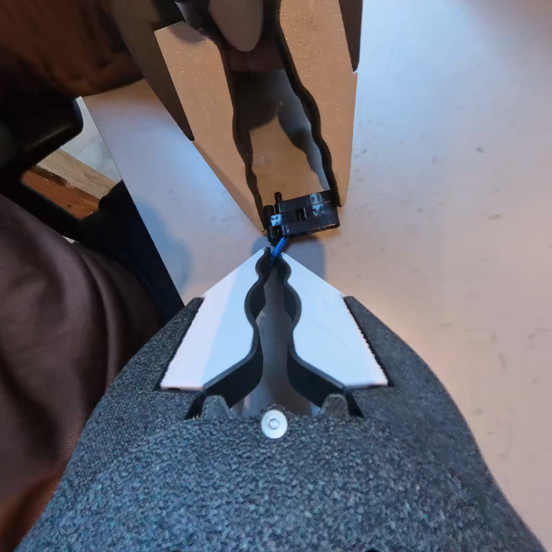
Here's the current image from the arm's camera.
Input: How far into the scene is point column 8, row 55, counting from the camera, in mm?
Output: 186 millimetres.
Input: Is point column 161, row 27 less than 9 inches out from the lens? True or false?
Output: True.
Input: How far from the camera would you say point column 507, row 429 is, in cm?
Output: 11.7 centimetres.
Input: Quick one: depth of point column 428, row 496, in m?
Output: 0.042 metres.
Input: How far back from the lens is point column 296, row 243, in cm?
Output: 15.5 centimetres.
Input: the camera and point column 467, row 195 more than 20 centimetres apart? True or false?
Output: False.
